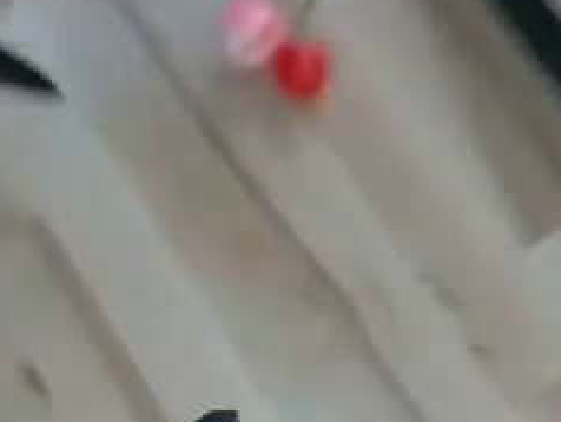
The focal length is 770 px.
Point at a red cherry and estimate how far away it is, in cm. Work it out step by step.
Position in the image: (302, 57)
Endpoints: (301, 41), (301, 100)
Size in pixels = 100 - 41 = 59 px
Physical size ≈ 2.5 cm
Distance from the camera = focal length · physical size / size in pixels = 770 · 2.5 / 59 = 32.6 cm
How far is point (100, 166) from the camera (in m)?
0.372
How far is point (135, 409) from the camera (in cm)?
36.4
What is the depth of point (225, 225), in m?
0.361
